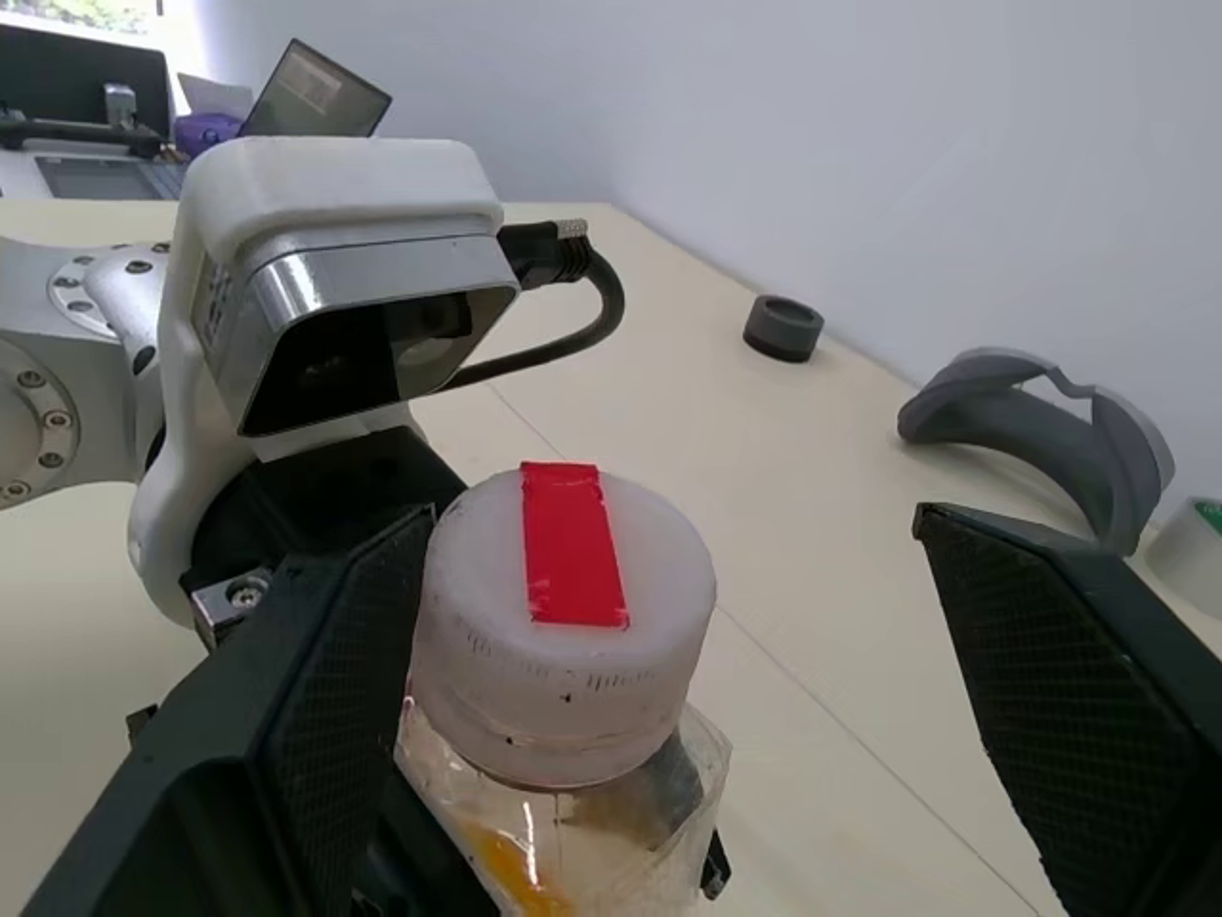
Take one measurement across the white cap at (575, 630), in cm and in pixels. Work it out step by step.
Physical span ≈ 3.7 cm
Endpoints: (421, 607), (698, 649)
Span in the image = √((698 - 421)² + (649 - 607)²) = 280 px
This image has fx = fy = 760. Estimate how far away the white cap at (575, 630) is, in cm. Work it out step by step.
Depth = focal length · physical span / span in the image = 760 · 3.7 / 280 = 10.0 cm
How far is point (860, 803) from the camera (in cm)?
29.5
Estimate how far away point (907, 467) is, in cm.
55.0
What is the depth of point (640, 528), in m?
0.110
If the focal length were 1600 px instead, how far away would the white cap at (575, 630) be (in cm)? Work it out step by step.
Depth = focal length · physical span / span in the image = 1600 · 3.7 / 280 = 21.1 cm
